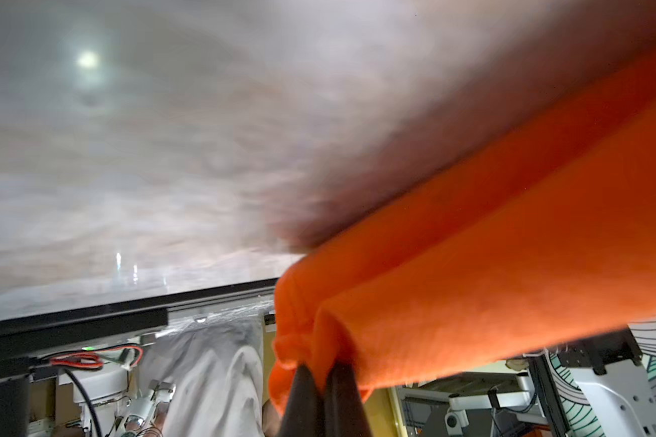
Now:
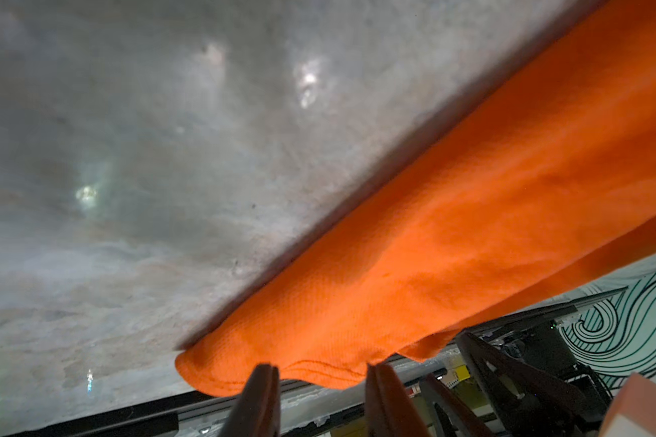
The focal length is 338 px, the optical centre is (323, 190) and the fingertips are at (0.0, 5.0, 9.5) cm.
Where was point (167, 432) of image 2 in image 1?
[159, 325]
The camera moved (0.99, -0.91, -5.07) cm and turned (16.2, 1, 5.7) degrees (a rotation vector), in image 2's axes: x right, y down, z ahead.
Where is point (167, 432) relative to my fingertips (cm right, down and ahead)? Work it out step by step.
Same point in image 1: (159, 325)
Lens distortion: small, but non-square pixels can throw off triangulation
Depth ~ 20.4 cm
Right of the camera ~ -9.4 cm
Down from the camera ~ 13.7 cm
Offset = (right, down, depth) - fingertips = (-9.4, 13.7, 20.4) - (0.0, 5.0, 9.5) = (-9.4, 8.7, 10.9) cm
Between the fingers? no
